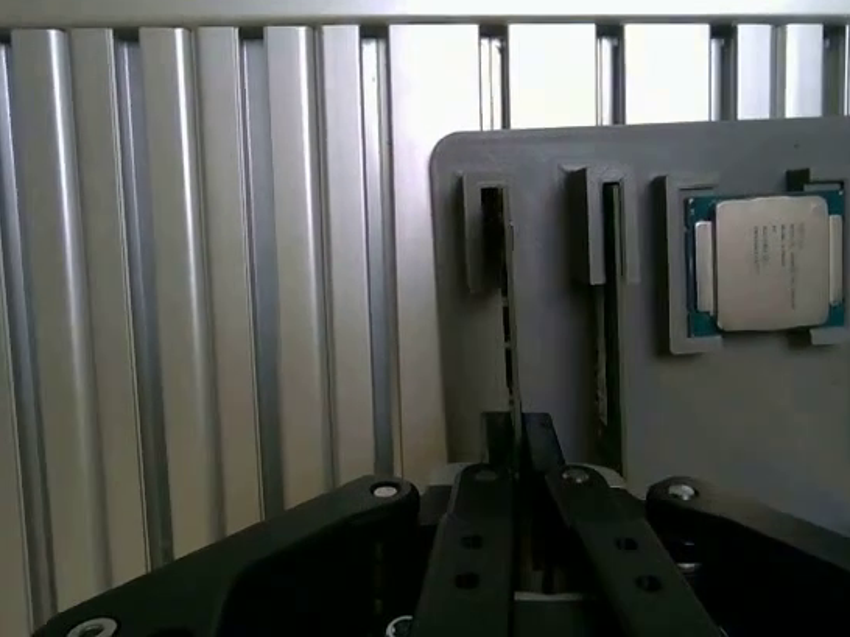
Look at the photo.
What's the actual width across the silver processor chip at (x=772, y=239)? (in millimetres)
About 38 mm.
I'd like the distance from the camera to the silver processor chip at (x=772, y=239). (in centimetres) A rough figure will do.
I'd say 19 cm.
